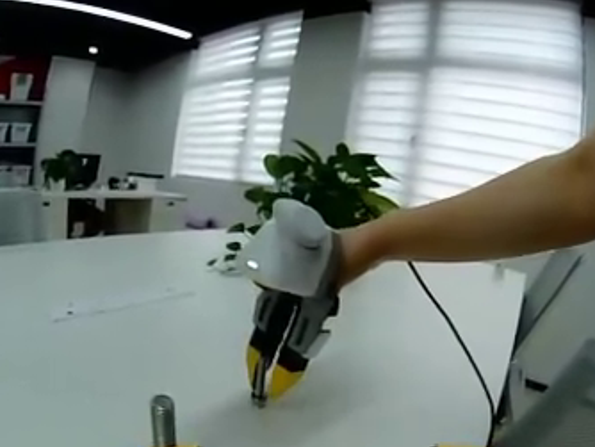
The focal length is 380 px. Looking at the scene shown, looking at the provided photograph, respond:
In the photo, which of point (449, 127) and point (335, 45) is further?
point (335, 45)

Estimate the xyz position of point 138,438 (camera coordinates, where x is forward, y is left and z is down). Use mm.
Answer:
(273, 145, 186)

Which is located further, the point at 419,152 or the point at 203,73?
the point at 203,73

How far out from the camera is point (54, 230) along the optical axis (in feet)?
6.582

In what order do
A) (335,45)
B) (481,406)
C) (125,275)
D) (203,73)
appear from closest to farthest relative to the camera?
1. (481,406)
2. (125,275)
3. (335,45)
4. (203,73)

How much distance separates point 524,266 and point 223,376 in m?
2.220

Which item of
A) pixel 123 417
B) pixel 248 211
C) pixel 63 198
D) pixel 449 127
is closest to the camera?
pixel 123 417

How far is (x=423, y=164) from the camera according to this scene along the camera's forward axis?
8.380 feet

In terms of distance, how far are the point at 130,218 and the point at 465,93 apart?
249.3 cm

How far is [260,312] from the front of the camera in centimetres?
37.5

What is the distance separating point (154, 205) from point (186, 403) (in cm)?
231.5

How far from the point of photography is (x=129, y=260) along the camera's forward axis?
2.922ft

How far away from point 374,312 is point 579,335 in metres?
1.897

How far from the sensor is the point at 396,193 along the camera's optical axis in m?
2.671

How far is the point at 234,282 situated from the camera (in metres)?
0.834

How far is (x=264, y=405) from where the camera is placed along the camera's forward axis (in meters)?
0.363

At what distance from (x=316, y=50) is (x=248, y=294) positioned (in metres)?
2.909

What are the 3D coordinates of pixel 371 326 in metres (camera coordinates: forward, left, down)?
(0.668, -0.137, 0.189)

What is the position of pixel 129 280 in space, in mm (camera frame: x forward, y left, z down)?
(726, 352, 109)

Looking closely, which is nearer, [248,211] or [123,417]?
[123,417]

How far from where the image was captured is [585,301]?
68.99 inches

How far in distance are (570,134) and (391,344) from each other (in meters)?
2.228

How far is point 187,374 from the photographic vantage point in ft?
1.322
